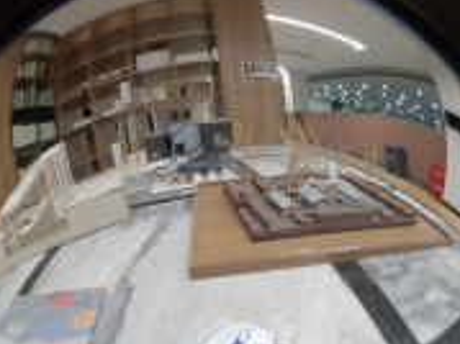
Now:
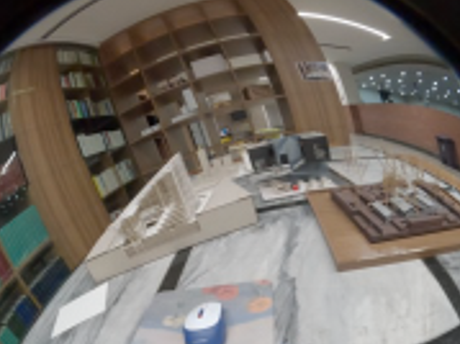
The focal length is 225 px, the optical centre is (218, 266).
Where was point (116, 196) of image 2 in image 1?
hidden
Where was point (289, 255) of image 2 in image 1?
[141, 256]
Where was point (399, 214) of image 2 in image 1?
[304, 205]
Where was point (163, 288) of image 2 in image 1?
[21, 292]
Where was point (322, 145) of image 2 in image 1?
[227, 133]
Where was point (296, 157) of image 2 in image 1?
[195, 147]
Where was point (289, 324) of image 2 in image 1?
out of view
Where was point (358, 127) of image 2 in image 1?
[298, 133]
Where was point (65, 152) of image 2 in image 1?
out of view
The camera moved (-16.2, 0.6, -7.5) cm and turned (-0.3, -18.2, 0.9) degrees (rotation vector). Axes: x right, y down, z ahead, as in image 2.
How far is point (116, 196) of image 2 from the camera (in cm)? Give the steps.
Same point in image 1: hidden, so can't triangulate
Estimated depth ≈ 266.8 cm
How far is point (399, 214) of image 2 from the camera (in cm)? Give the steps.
Same point in image 1: (304, 205)
Lens distortion: too large to triangulate
Estimated depth ≈ 40.6 cm
